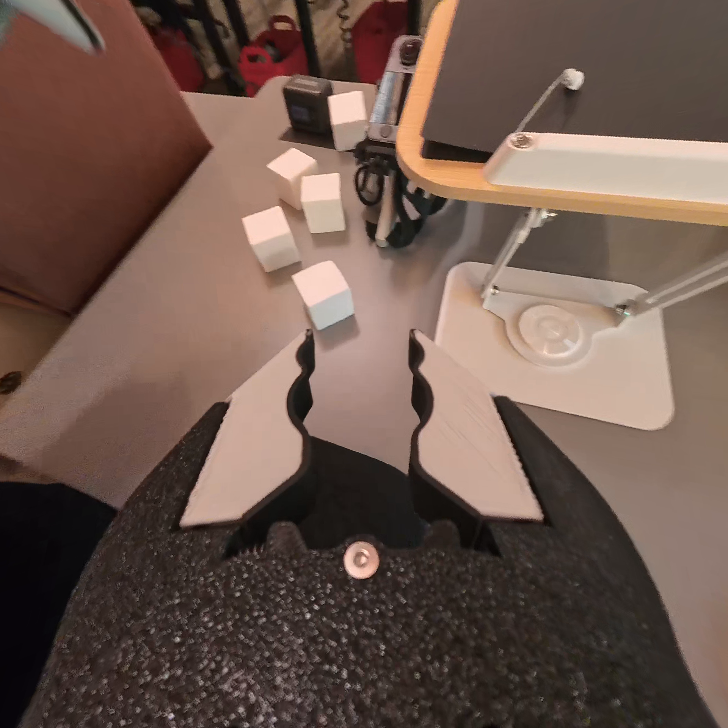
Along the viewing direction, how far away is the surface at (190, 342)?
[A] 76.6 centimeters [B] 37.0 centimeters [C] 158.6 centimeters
B

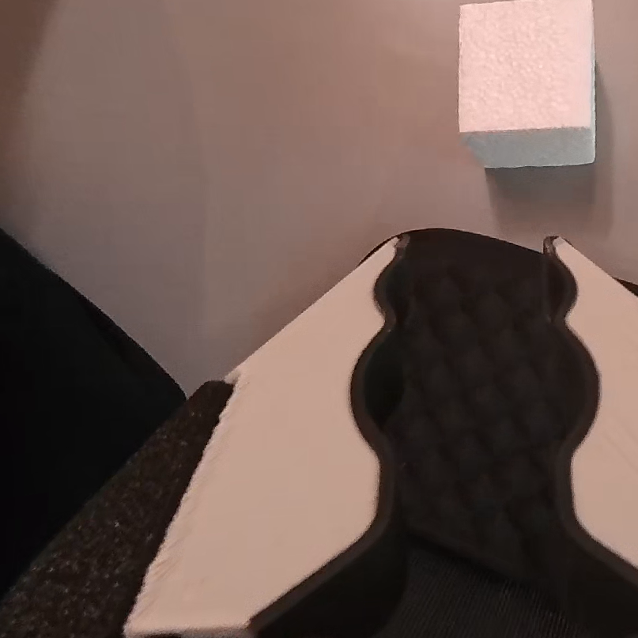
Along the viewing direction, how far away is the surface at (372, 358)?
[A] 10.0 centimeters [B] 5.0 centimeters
A

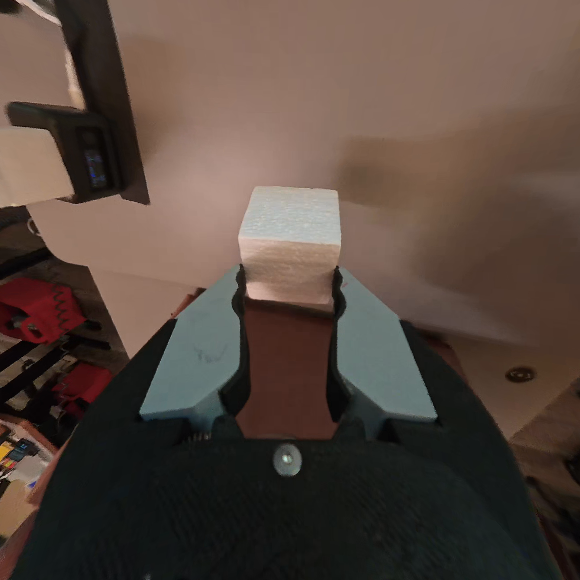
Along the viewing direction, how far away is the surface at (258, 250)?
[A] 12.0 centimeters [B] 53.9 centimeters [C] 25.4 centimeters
A

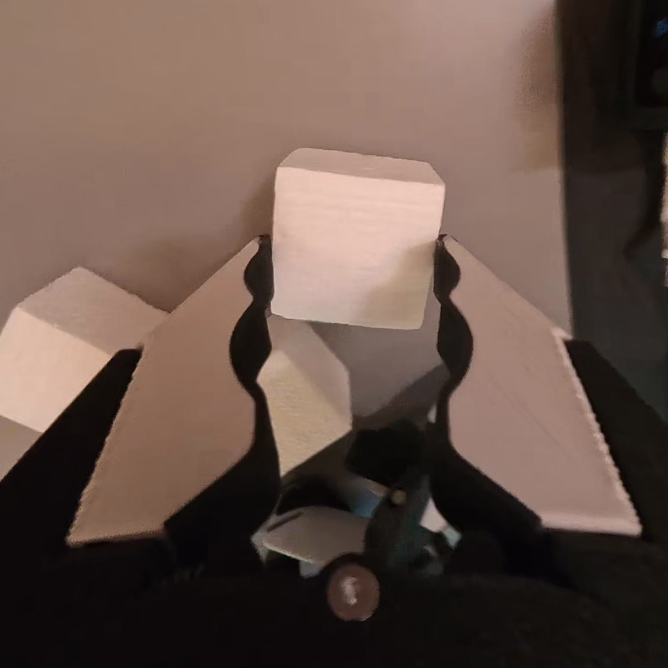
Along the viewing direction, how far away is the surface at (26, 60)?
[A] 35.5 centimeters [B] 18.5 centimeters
B

